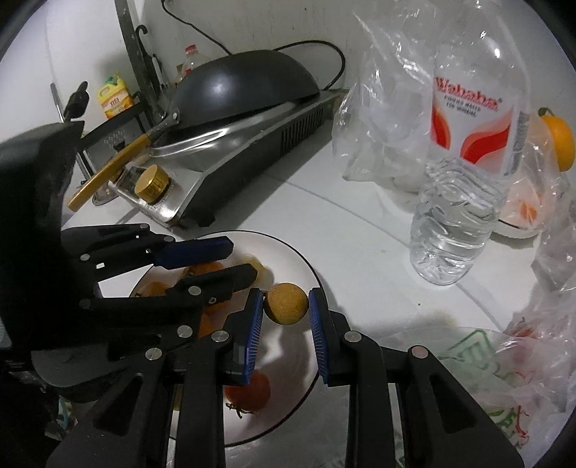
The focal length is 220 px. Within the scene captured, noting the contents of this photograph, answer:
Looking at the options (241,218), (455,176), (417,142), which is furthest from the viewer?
(241,218)

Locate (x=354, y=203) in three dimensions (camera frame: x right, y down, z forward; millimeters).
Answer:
(75, -35, 243)

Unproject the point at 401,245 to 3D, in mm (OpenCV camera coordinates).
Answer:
(106, 11, 190)

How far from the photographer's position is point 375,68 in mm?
166

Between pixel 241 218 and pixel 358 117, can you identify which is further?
pixel 241 218

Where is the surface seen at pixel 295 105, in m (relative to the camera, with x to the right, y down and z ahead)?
(0.012, -0.193, 0.297)

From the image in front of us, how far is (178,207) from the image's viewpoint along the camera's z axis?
181 millimetres

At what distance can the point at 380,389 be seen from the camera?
0.165 feet

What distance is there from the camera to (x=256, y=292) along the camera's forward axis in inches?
4.44

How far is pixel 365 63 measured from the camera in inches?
7.09

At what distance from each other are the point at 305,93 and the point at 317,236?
0.816 feet

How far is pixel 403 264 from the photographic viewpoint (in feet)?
0.575

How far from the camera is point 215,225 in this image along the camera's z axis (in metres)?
0.260

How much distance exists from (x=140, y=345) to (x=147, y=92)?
3.454 feet

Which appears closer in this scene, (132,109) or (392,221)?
(392,221)

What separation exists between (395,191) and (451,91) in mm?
178

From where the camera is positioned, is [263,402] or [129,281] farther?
[129,281]

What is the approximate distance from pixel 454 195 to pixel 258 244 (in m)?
0.152

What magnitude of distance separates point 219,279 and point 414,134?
0.175m

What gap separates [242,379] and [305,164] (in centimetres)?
30.7

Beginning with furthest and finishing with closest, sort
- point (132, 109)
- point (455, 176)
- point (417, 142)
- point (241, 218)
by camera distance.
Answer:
point (132, 109), point (241, 218), point (417, 142), point (455, 176)

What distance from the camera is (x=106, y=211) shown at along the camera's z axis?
0.399 m

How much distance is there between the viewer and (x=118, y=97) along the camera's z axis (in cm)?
59.5
